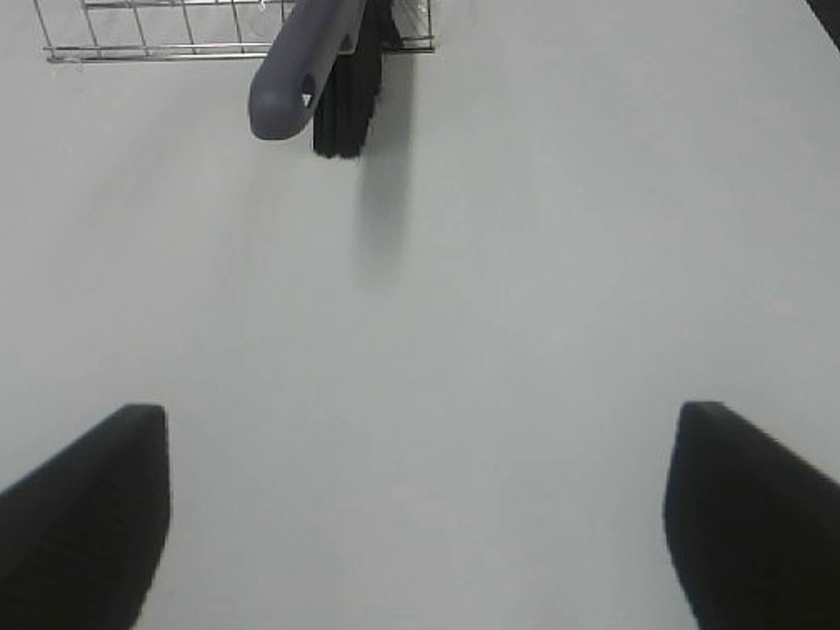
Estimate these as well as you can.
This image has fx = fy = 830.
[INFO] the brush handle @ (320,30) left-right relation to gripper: left
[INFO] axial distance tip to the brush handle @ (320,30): 36 centimetres
